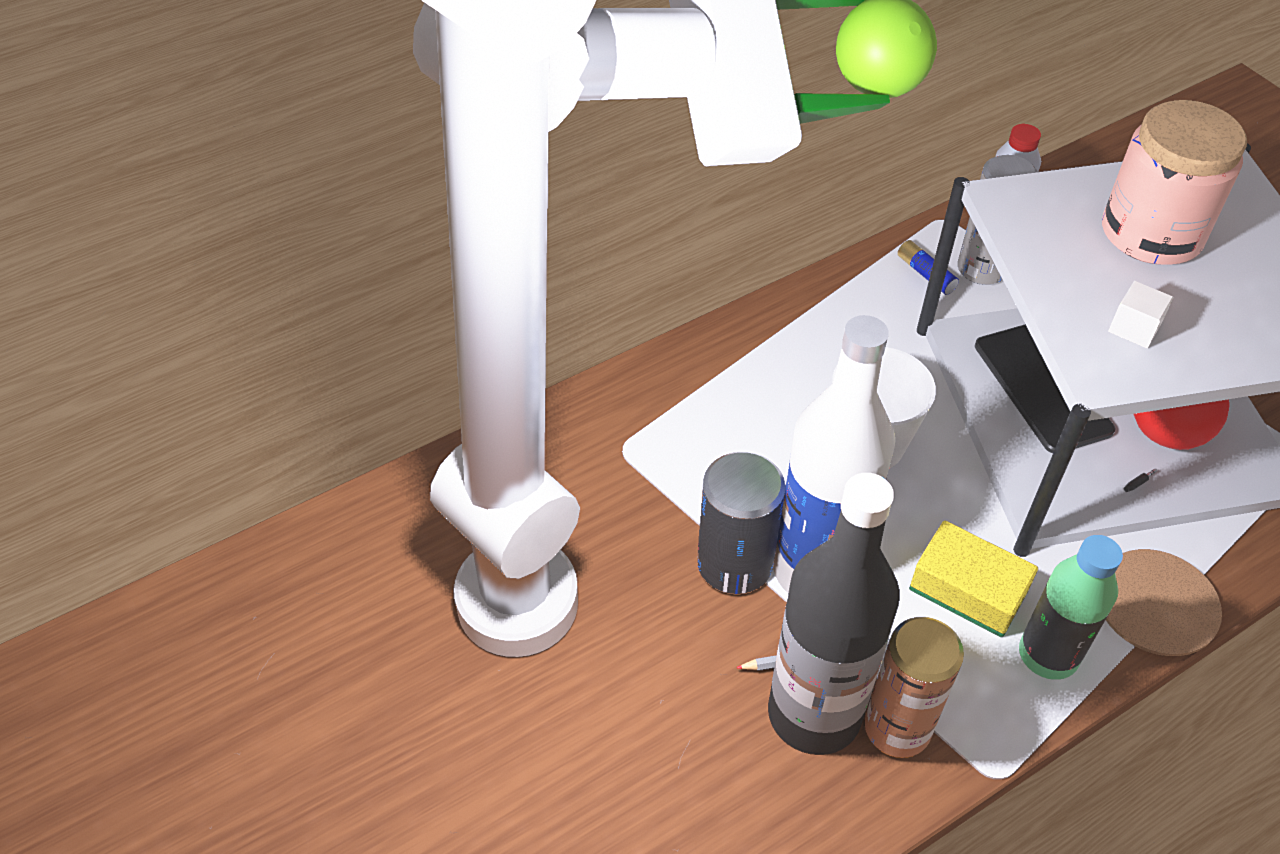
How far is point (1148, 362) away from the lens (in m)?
1.018

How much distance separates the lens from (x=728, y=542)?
1.045 metres

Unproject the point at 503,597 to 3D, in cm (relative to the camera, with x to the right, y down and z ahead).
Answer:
(-10.9, 13.6, 103.8)

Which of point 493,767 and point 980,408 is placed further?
point 980,408

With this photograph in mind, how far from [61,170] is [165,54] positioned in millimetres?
403

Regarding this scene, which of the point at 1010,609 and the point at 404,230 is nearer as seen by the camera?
the point at 1010,609

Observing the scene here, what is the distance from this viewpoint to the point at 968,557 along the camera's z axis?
1.086 metres

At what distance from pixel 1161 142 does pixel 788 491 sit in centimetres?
39.8

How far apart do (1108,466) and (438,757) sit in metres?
0.645

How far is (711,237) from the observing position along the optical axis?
2.480 meters

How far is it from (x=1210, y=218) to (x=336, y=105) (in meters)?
2.067

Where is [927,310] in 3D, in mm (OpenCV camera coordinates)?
(281, -114, 1269)

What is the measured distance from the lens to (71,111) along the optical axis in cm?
270.5

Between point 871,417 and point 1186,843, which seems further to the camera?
point 1186,843

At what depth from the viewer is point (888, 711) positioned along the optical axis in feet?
3.179

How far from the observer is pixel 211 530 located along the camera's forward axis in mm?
2054

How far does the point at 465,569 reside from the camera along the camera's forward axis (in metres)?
1.085
